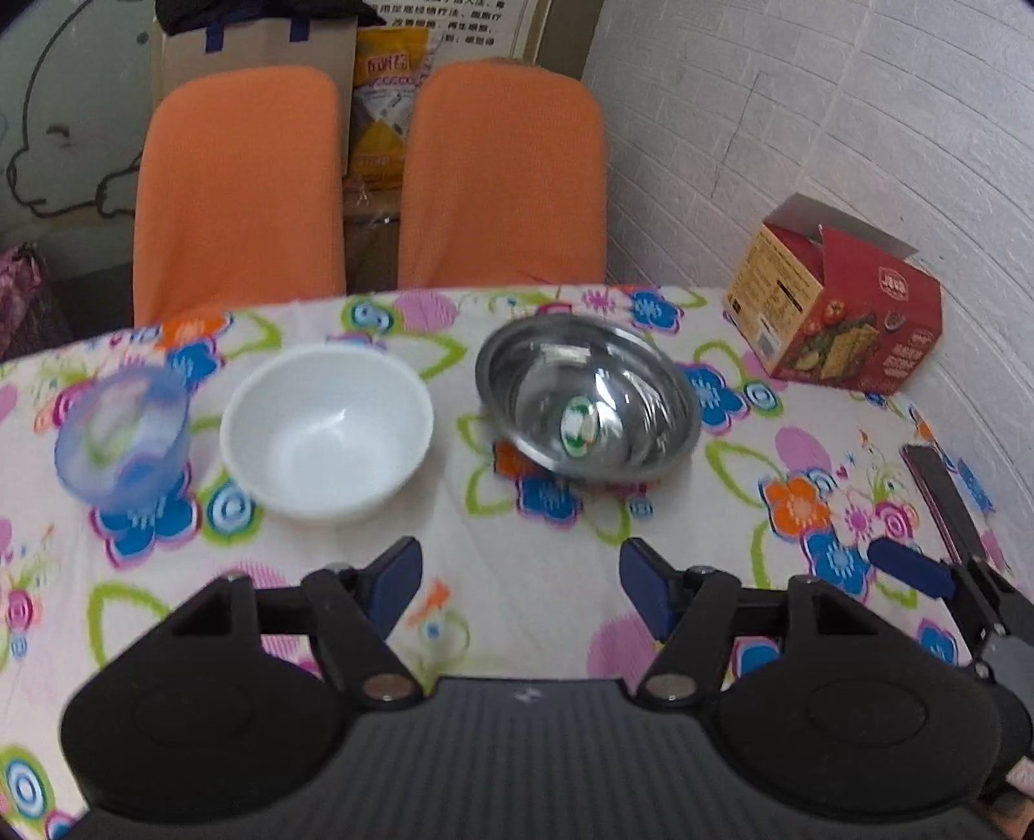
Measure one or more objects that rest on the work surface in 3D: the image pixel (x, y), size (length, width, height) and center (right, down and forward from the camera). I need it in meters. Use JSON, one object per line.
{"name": "white bowl", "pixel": [330, 432], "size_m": [0.110, 0.109, 0.045], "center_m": [-0.106, 0.012, 0.256]}
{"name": "stainless steel bowl", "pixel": [581, 397], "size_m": [0.140, 0.126, 0.044], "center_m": [0.043, -0.006, 0.309]}

